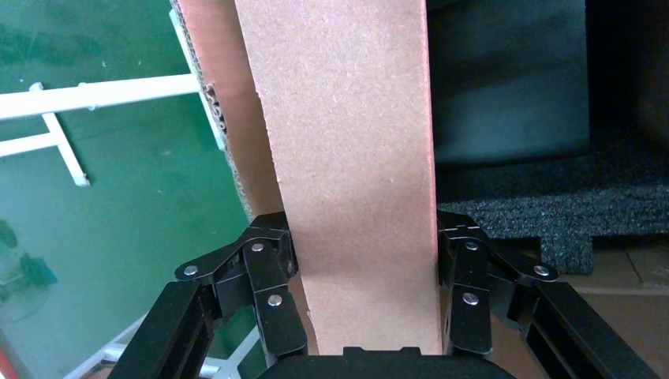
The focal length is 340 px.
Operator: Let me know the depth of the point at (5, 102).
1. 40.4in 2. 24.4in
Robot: 2
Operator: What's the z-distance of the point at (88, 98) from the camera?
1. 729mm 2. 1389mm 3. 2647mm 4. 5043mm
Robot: 1
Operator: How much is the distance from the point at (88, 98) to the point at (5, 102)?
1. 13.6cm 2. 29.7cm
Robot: 1
